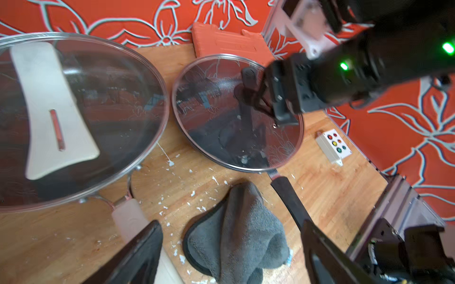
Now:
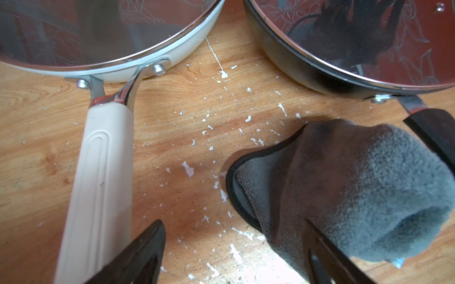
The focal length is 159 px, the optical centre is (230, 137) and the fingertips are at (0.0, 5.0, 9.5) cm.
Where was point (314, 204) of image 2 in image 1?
[234, 247]
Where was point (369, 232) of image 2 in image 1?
[256, 255]
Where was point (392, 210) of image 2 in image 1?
[261, 241]
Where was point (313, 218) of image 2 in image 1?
[234, 256]
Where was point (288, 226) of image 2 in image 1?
[224, 266]
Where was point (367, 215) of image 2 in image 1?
[253, 247]
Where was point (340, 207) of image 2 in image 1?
[243, 246]
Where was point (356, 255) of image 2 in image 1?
[260, 268]
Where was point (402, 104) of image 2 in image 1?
[268, 174]
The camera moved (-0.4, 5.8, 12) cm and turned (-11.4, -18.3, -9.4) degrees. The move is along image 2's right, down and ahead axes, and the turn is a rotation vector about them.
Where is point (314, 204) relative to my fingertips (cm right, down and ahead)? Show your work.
In image 1: (234, 247)
Lens distortion: small
Without the rotation = (234, 247) rotated by (11.4, 18.3, 9.4) degrees = (269, 212)
Disparity in x = 269 - 314 = -45 px
Pixels from centre = 269 - 230 = 39 px
Depth = (focal length * move right - pixels from centre * move ahead) / disparity = (159 * (-0.4) - 39 * 12) / (-45) = (-63.6 - 468) / (-45) = -531.6 / (-45) = 11.8 cm
Right of the camera ≈ 6.2 cm
Down from the camera ≈ 4.7 cm
From the fingertips = (right, down, depth) - fingertips = (6.2, 4.7, 11.8) - (0.0, 5.0, 9.5) = (6.2, -0.3, 2.3) cm
If I closed now, would that point be between the fingertips? no
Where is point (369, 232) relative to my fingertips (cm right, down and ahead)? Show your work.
In image 1: (256, 255)
Lens distortion: small
Without the rotation = (256, 255) rotated by (11.4, 18.3, 9.4) degrees = (289, 225)
Disparity in x = 289 - 369 = -80 px
Pixels from centre = 289 - 230 = 59 px
Depth = (focal length * move right - pixels from centre * move ahead) / disparity = (159 * (-0.4) - 59 * 12) / (-80) = (-63.6 - 708) / (-80) = -771.6 / (-80) = 9.6 cm
Right of the camera ≈ 8.5 cm
Down from the camera ≈ 5.4 cm
From the fingertips = (right, down, depth) - fingertips = (8.5, 5.4, 9.6) - (0.0, 5.0, 9.5) = (8.5, 0.4, 0.1) cm
If I closed now, would that point be between the fingertips? no
